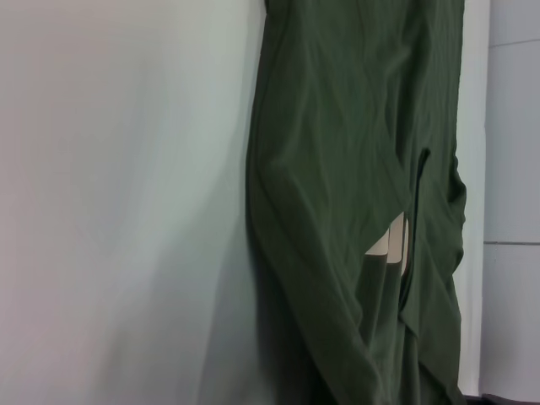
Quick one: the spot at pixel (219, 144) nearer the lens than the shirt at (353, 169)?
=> Yes
